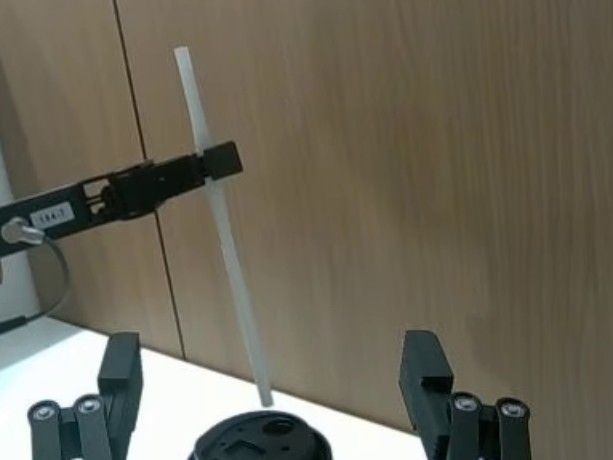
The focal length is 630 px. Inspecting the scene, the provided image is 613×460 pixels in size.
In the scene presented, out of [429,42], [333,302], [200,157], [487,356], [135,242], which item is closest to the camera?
[200,157]

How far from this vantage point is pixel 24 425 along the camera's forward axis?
638mm

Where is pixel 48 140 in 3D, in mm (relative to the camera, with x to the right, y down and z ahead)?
(-345, -120, 807)

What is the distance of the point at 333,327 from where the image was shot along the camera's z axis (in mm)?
578

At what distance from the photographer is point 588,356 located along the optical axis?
43.7 cm

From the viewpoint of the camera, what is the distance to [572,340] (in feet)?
1.446

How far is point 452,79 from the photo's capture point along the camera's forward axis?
437 mm

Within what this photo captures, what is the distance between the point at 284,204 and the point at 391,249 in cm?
11.2

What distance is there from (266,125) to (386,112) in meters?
0.123

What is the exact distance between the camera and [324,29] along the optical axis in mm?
488

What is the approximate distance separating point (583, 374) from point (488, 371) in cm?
6.7

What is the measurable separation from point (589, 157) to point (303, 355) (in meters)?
0.322

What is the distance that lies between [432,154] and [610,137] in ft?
0.377

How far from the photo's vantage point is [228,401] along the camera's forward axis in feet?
2.107

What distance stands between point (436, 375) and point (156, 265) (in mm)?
611

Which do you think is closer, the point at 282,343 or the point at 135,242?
the point at 282,343

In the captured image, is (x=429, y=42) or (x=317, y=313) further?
(x=317, y=313)

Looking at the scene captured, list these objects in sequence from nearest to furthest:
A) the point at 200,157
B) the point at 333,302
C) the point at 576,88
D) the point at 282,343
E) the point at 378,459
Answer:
the point at 200,157 < the point at 576,88 < the point at 378,459 < the point at 333,302 < the point at 282,343

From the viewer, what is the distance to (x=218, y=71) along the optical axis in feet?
1.879

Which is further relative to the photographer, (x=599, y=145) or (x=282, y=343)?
(x=282, y=343)

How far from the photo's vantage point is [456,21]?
42.2 centimetres

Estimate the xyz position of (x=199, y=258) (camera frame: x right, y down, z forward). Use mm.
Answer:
(-117, 31, 675)

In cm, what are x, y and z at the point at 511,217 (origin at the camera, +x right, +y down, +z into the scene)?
(13.6, -0.9, 44.1)
